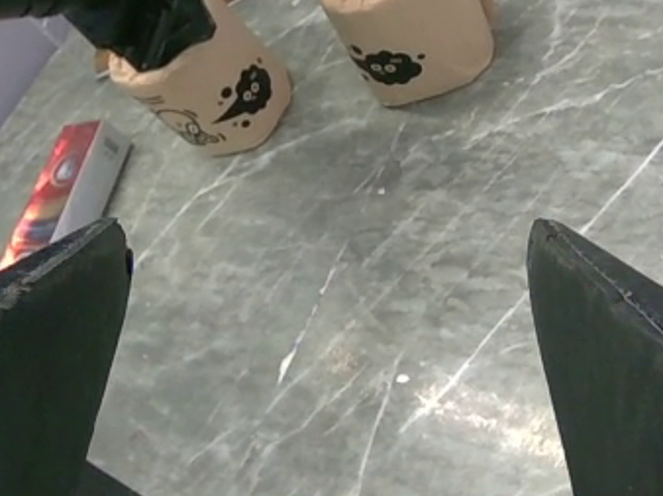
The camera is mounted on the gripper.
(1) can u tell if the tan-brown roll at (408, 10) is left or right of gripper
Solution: right
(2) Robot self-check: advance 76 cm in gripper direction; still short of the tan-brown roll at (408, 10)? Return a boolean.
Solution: false
